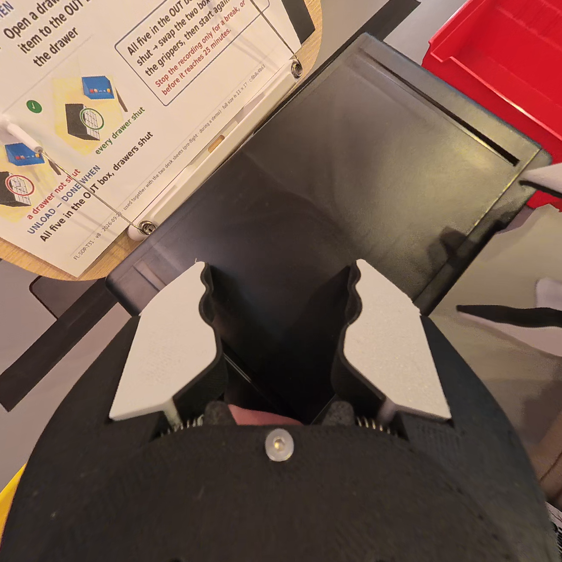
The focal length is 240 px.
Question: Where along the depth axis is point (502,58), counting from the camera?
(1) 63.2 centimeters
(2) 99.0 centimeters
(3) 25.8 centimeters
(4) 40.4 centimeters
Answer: (4)

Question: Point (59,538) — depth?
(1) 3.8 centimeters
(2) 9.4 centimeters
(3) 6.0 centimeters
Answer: (1)

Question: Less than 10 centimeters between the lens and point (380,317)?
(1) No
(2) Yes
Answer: (2)

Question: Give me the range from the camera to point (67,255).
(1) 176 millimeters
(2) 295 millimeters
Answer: (1)

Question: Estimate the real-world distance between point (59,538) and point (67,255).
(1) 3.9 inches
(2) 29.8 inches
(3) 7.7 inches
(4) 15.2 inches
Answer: (3)

